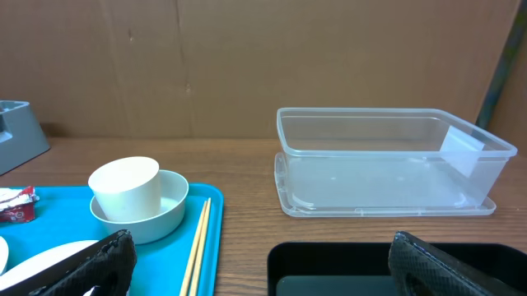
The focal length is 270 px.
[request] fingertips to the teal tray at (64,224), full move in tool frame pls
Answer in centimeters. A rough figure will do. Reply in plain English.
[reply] In the end effector's own frame, reaching the teal tray at (64,224) takes a move of 27 cm left, 18 cm down and 21 cm forward.
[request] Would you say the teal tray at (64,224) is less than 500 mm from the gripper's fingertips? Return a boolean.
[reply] True
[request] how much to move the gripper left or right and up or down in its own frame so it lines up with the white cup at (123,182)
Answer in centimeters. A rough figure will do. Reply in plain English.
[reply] Aligning the claw with the white cup at (123,182) in gripper coordinates takes 16 cm left and 10 cm down.
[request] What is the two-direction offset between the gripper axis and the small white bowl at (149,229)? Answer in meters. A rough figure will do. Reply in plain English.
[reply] The sideways and vertical offset from the gripper's axis to the small white bowl at (149,229) is 0.14 m left and 0.15 m down.
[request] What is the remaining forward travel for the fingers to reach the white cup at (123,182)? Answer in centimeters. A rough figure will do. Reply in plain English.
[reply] Only counting the approach direction, the white cup at (123,182) is forward of the fingertip plane by 19 cm.
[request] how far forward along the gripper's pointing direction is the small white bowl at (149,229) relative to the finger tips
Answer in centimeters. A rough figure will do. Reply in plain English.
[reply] For the fingertips to be even with the small white bowl at (149,229), the arm must advance 18 cm.
